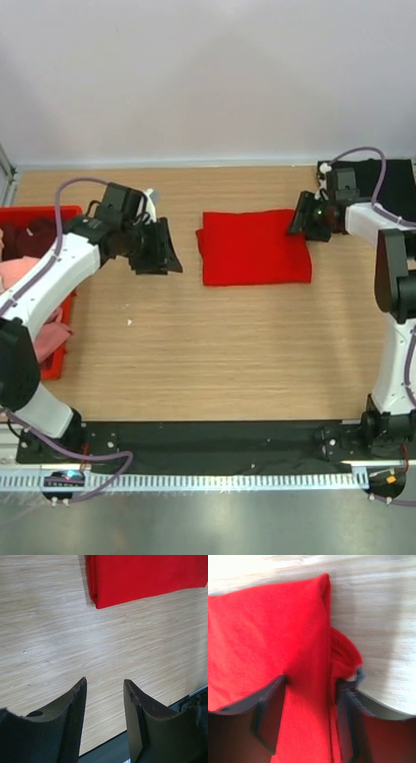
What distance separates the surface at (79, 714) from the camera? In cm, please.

10.8

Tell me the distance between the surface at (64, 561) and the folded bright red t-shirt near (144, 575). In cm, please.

12.6

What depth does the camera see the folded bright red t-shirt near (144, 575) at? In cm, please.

27.1

